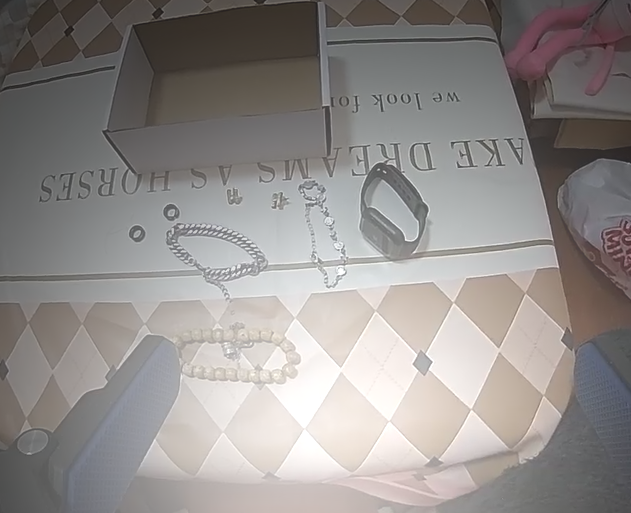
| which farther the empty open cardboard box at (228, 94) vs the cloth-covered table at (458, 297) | empty open cardboard box |
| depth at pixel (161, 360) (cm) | 10.7 |
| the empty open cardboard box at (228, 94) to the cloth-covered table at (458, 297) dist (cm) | 27.5 |
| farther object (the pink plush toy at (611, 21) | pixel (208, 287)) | pink plush toy at (611, 21) |
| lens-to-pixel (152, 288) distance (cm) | 37.0 |
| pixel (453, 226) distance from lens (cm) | 37.3 |
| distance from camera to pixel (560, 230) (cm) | 82.4 |
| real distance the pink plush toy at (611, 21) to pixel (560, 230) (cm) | 42.7 |
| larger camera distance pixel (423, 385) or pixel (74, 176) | pixel (74, 176) |
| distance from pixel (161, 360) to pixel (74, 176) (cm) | 37.1 |
